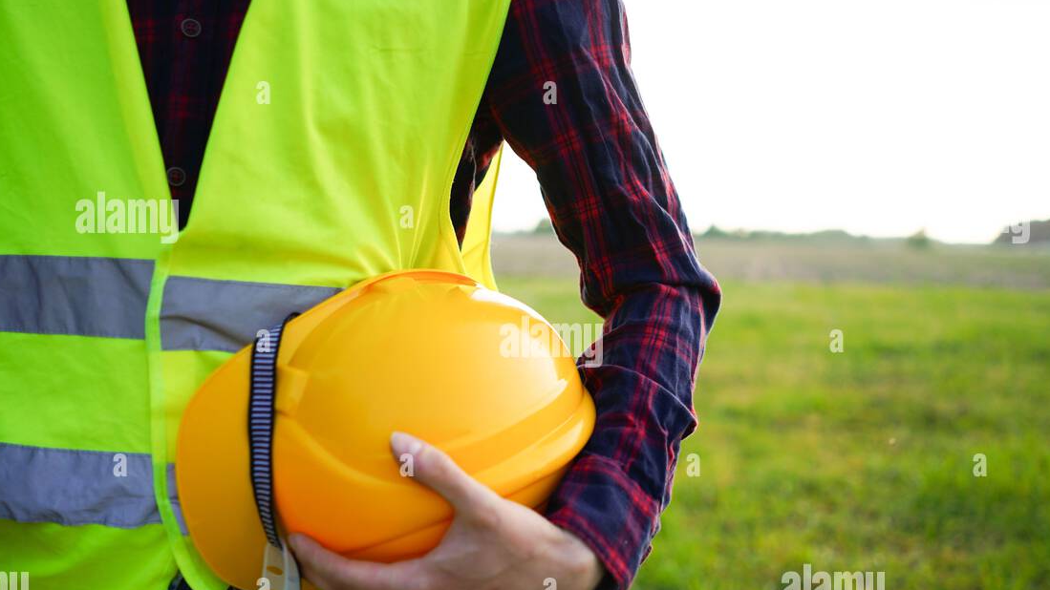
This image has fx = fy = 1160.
depth to the helmet chin strap at (277, 550) - 29.2 inches
the yellow hard hat at (377, 393) camera distance - 28.3 inches
3D dist the yellow hard hat at (377, 393) to point (326, 421) - 1.5 inches
point (98, 171) depth - 28.9 inches
camera-to-point (312, 250) distance - 30.0 inches
camera depth of point (326, 421) - 28.4 inches
point (121, 232) depth - 29.1 inches
